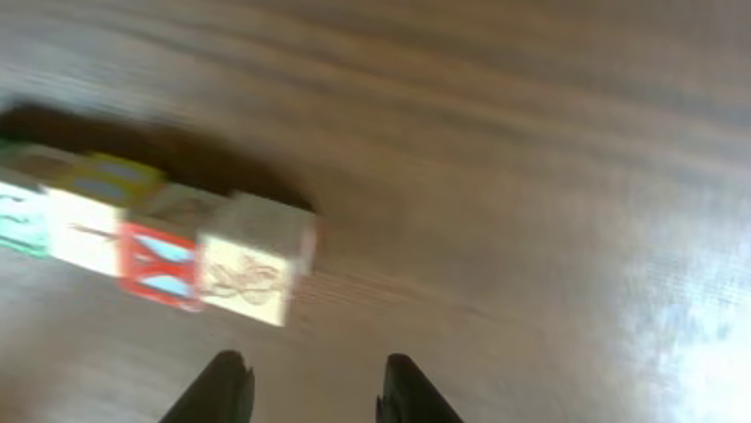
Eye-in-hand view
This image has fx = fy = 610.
Q1. Is the block at (259, 236) to your left, gripper-wise?
A1. yes

Q2. Along the direction of approach, how far does the block at (259, 236) lie ahead of the tips? Use millimetres. Tell me briefly.
A2. Roughly 99 mm ahead of the tips.

